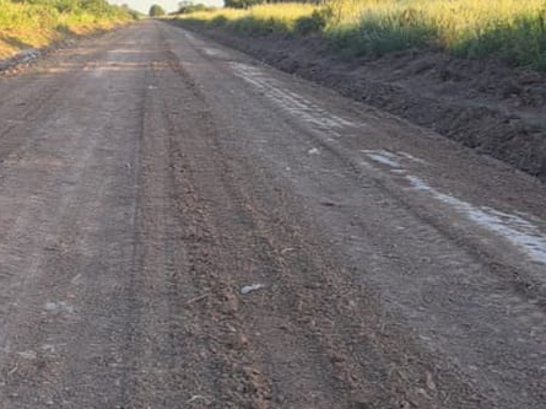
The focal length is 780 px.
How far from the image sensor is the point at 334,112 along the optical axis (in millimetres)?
14308

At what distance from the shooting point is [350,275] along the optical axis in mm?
5512

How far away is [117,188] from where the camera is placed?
305 inches

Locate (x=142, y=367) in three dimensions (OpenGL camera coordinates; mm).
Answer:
(-667, -838, -3962)

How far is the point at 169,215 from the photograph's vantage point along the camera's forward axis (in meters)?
6.81

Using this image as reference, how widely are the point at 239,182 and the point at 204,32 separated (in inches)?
2232

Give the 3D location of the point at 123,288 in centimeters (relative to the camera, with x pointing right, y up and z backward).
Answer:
(-98, -54, -506)

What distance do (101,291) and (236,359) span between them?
1293 mm

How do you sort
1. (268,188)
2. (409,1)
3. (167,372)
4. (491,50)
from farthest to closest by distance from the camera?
(409,1) > (491,50) > (268,188) > (167,372)

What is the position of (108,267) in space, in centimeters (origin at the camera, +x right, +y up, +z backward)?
(-116, -44, -545)

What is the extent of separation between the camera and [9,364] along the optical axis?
3942 millimetres

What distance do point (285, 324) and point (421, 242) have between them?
2.17m

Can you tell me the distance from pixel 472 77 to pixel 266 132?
6.09m

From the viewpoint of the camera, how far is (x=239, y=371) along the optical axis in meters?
3.97

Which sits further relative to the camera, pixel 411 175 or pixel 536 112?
pixel 536 112

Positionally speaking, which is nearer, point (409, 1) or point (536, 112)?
point (536, 112)

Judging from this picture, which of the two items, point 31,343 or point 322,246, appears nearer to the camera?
point 31,343

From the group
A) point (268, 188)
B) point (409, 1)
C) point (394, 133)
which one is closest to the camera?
point (268, 188)

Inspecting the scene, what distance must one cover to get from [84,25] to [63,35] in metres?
18.3

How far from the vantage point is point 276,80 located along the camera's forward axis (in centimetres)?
2055

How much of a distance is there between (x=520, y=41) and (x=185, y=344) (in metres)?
13.2

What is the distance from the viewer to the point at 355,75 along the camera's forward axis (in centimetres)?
2044

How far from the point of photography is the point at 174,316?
183 inches
